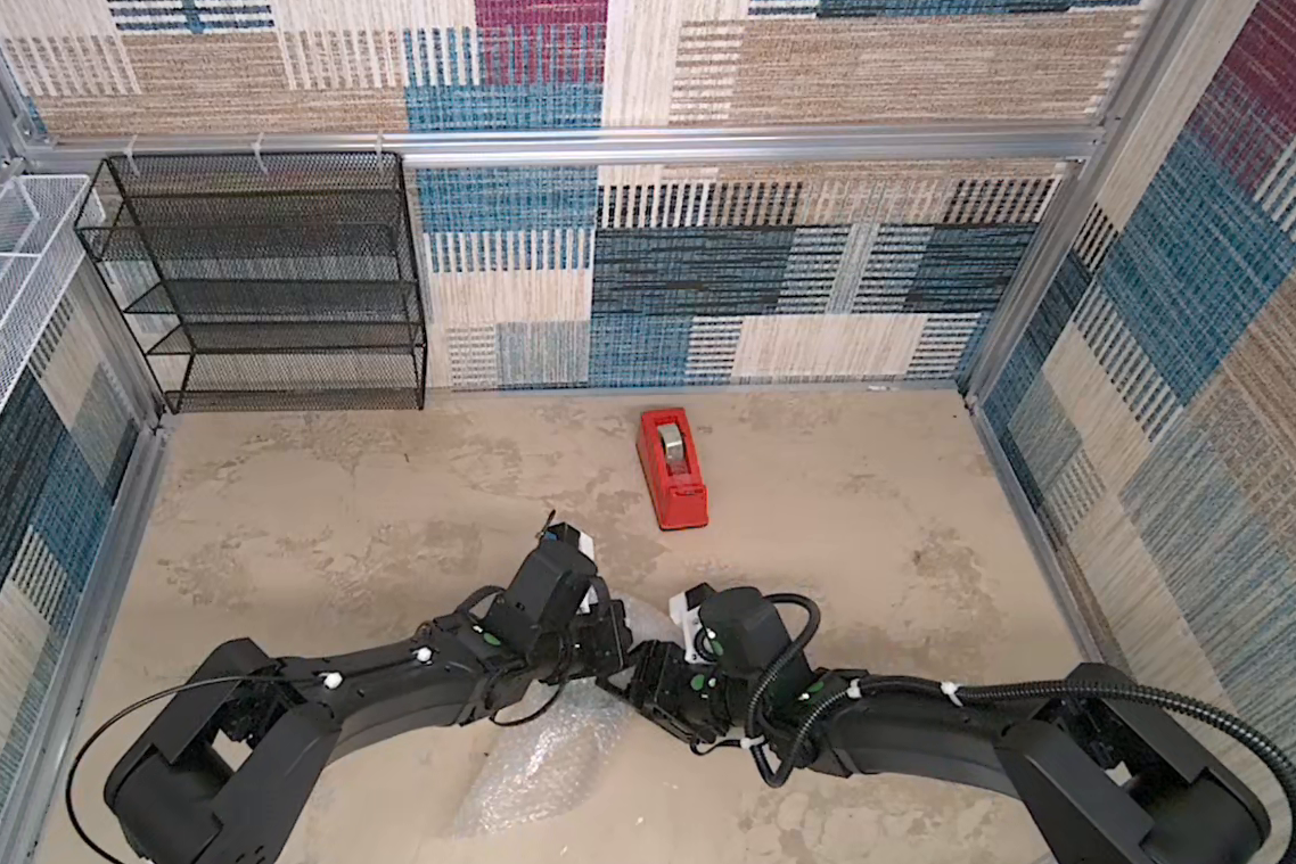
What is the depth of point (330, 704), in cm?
51.6
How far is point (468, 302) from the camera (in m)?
1.149
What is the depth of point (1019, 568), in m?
1.050
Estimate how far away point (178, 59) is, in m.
0.890
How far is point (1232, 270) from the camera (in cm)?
80.9
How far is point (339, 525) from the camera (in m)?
1.105
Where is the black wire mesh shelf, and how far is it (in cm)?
(259, 282), 112.1 cm
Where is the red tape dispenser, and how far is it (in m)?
(664, 439), 1.079 m
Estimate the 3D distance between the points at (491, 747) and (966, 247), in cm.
85.0
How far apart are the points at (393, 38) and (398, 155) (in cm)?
11.7
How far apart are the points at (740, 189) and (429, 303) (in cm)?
41.7
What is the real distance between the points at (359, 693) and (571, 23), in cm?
69.2
